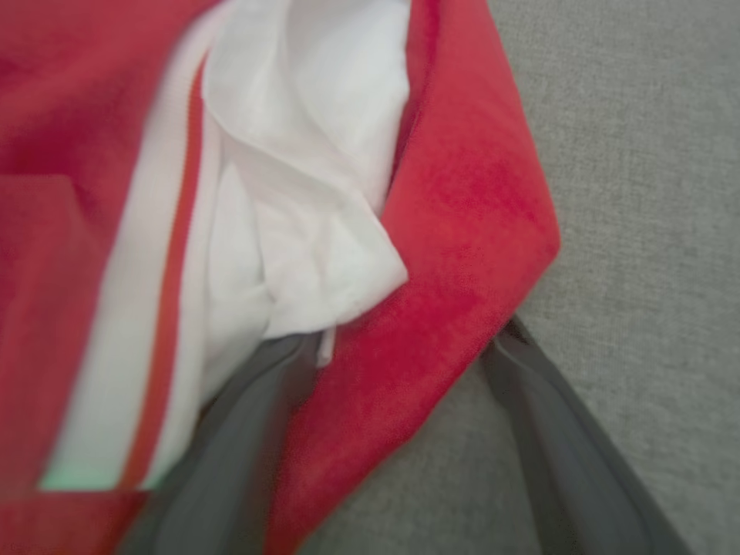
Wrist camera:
**what's the gap in depth from the spot at (650,397) to the spot at (637,125)
Tell me briefly.**
Around 3.2 cm, I think.

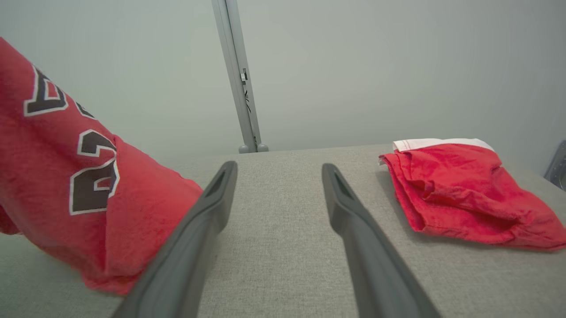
**what's the gap in depth from the spot at (403,160) to the spot at (346,74)
Tell me briefly.**
Around 34.4 cm, I think.

